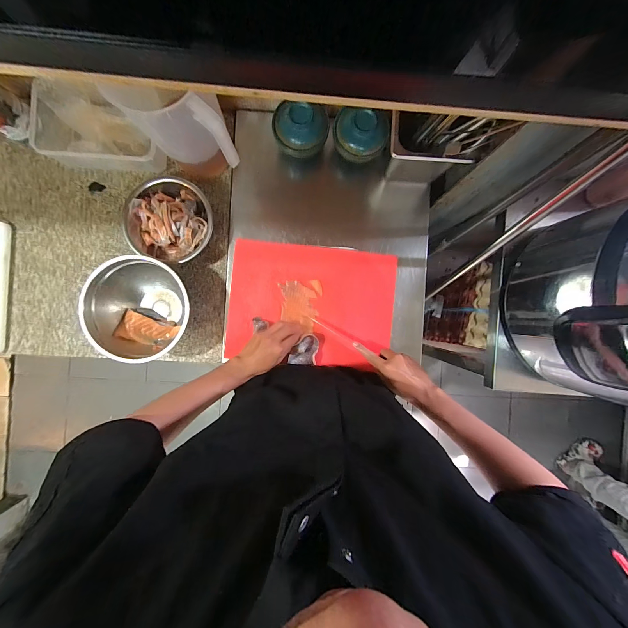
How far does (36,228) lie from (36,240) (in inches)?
1.12

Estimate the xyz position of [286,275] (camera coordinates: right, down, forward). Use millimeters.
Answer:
(-63, -89, 655)

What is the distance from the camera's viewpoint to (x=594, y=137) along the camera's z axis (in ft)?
1.275

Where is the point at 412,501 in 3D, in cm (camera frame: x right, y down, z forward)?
(9.3, 17.6, 26.6)

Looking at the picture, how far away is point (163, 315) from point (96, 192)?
0.339 metres

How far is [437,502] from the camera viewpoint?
26.7 centimetres

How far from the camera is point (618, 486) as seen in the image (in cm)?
133.0

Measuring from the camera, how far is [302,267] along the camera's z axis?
64.9 cm

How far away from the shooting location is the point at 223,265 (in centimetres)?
68.0

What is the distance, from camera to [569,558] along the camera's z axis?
0.808 ft

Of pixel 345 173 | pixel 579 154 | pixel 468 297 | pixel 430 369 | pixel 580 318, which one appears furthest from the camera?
pixel 430 369

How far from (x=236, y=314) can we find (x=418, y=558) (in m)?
0.541

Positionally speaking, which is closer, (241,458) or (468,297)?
(241,458)

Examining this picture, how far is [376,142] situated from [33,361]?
2.176 meters

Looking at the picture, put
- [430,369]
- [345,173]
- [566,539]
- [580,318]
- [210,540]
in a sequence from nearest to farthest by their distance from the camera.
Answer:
[210,540] < [566,539] < [580,318] < [345,173] < [430,369]

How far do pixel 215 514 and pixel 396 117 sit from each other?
664 mm

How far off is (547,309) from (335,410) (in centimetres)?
46.3

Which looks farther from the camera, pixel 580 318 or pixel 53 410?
pixel 53 410

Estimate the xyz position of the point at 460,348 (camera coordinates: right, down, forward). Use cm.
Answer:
(60.2, 14.1, 115.5)

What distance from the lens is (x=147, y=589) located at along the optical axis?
0.195m

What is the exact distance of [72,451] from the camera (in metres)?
0.363

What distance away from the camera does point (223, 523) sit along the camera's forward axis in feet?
0.806

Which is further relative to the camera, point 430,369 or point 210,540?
point 430,369
